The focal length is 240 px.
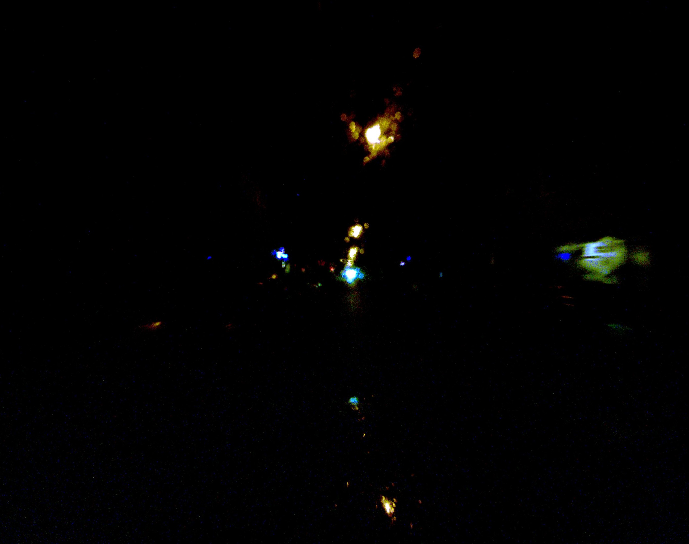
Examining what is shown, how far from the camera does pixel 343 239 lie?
42045 mm

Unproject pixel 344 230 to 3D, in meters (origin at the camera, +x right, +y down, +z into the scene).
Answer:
(-0.18, -8.02, 43.50)

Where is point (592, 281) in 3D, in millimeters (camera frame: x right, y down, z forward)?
(9604, 287, 9401)

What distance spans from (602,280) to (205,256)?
15.1 metres

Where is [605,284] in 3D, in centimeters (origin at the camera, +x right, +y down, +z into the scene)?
(943, 35, 877)

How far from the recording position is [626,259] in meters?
8.12

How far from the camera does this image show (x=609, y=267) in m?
8.69

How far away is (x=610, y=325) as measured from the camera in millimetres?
4311

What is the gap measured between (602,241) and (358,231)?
3208cm

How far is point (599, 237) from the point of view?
29.2 feet

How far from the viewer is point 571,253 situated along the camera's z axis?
401 inches

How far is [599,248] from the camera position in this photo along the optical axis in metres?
10.8

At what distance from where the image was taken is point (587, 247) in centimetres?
1086

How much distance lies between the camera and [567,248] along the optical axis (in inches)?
428
